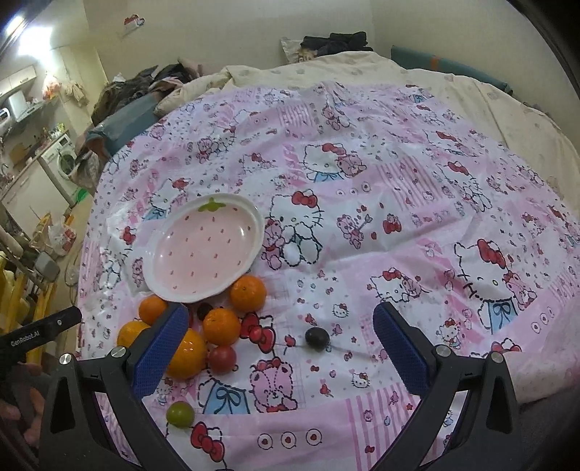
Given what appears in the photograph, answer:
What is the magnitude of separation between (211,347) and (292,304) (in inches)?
4.21

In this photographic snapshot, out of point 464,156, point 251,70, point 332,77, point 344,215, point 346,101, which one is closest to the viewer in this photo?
point 344,215

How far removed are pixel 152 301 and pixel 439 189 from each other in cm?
45.0

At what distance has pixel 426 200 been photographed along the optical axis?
290mm

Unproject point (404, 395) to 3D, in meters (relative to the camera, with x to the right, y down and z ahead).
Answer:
(0.114, 0.143, 0.148)

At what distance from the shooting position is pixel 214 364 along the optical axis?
19.9 cm

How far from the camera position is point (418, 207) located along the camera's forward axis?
0.289 m

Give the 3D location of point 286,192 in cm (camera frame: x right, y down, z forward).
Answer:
(0.9, -8.0, 36.6)

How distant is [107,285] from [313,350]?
337 mm

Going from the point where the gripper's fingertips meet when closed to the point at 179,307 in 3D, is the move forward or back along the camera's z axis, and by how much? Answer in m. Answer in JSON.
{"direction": "back", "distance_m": 0.027}

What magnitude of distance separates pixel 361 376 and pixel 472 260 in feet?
0.661

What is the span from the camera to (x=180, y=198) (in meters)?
0.398

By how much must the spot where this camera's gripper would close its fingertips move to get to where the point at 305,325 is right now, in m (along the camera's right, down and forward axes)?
(0.024, 0.054, 0.097)

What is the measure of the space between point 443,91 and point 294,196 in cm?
80.0

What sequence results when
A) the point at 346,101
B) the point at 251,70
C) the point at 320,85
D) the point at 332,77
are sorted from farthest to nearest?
1. the point at 332,77
2. the point at 251,70
3. the point at 346,101
4. the point at 320,85

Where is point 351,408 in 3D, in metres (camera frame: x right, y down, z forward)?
(0.063, 0.150, 0.153)

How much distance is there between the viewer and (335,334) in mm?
214

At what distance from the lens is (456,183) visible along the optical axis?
0.975ft

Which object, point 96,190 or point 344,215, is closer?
point 344,215

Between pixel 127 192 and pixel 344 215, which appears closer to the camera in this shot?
pixel 344 215

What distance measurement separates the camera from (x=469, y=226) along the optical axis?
239 millimetres

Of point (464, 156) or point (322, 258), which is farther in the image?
point (464, 156)

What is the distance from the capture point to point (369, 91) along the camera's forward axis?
651mm

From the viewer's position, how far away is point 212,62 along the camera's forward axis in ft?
3.504

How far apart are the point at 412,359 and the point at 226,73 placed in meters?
1.213

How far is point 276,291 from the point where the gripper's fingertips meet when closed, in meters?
0.137

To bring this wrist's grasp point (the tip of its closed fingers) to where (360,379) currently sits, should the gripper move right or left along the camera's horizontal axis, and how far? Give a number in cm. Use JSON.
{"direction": "right", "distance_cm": 7.4}
